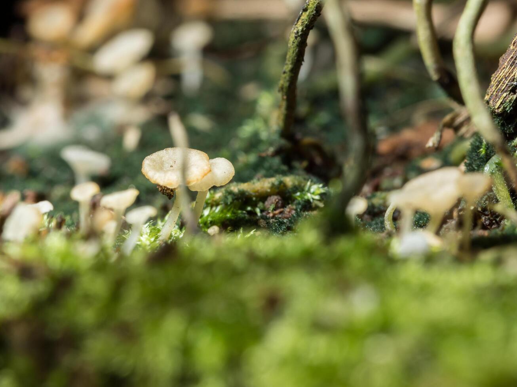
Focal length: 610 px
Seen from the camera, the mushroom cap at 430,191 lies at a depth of 3 in.
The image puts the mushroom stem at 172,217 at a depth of 4 in.
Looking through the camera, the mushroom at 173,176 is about 4 in away.
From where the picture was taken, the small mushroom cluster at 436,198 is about 3 in away.
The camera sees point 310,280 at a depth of 3 in.
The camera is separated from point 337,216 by 3 in.
